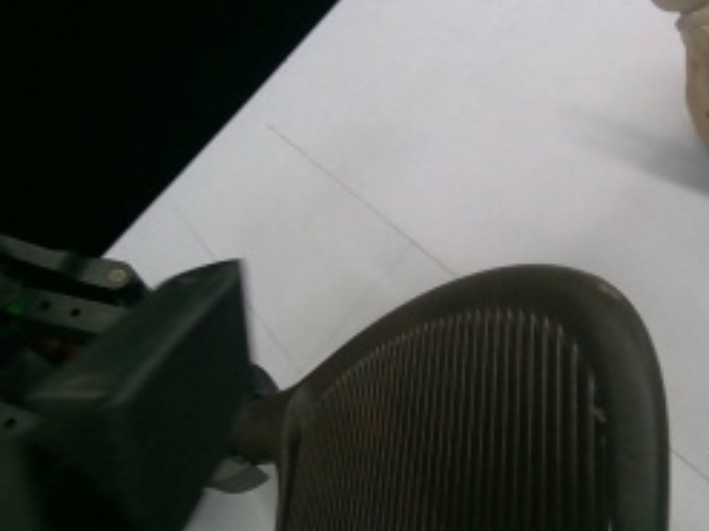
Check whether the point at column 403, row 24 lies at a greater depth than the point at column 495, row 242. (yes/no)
yes
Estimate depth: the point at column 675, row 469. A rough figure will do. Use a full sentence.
From where the picture was taken, the point at column 675, row 469 is about 21 cm away.
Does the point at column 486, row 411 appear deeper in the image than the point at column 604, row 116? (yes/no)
no
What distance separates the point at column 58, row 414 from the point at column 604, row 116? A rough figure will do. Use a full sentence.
As the crow flies, the point at column 58, row 414 to the point at column 604, row 116 is 29 cm.
